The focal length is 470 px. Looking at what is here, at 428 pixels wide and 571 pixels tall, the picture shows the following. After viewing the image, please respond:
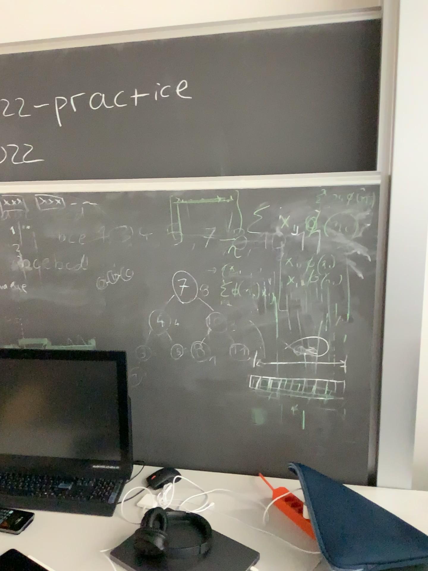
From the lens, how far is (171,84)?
1460 mm

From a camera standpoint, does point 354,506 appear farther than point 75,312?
No

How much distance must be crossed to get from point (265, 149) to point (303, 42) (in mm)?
312

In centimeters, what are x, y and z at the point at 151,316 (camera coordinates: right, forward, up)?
(-19, 150, -12)

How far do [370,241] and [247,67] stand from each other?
63cm

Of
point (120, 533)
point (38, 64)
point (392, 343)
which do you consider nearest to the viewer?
point (120, 533)

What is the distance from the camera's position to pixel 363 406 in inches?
55.9

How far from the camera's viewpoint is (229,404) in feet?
4.93

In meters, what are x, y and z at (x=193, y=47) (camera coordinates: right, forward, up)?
(-0.06, 1.43, 0.70)

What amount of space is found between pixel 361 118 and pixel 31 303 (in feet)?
3.90

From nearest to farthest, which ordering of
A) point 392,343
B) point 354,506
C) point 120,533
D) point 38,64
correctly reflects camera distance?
1. point 354,506
2. point 120,533
3. point 392,343
4. point 38,64

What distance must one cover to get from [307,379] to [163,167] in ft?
2.64

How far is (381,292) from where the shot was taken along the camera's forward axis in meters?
1.34

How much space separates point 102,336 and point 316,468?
2.62 feet

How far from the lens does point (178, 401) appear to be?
154 centimetres

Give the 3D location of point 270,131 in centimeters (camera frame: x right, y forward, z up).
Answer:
(17, 143, 44)

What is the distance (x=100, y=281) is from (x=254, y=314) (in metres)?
0.50

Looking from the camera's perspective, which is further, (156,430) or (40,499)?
(156,430)

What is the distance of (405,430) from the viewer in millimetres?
1400

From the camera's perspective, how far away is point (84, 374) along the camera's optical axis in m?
1.36

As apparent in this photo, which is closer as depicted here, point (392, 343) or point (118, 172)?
point (392, 343)

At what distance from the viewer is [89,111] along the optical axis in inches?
60.2

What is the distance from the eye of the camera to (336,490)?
3.91ft
